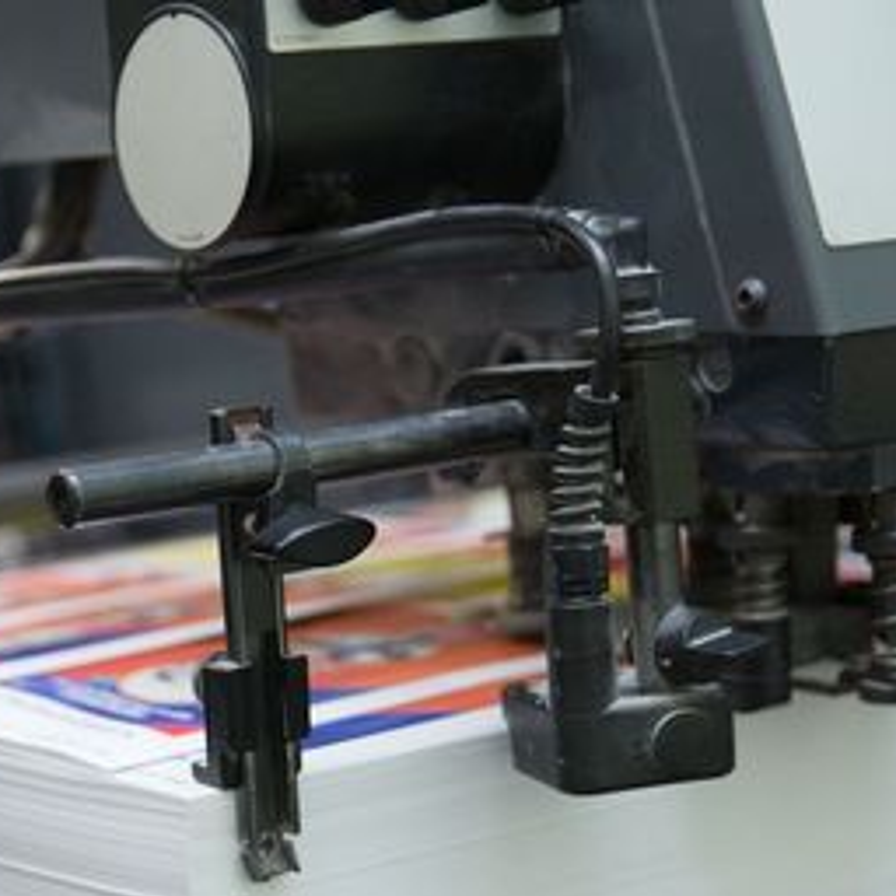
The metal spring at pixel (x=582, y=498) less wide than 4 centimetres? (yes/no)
yes
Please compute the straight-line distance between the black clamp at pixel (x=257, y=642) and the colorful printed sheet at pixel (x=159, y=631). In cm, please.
21.4 centimetres
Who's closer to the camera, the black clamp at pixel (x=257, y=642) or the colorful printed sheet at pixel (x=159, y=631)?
the black clamp
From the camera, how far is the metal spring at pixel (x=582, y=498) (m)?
1.242 metres
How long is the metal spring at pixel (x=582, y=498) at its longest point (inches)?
2.6 inches
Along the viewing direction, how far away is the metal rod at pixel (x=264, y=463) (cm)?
122.2 centimetres
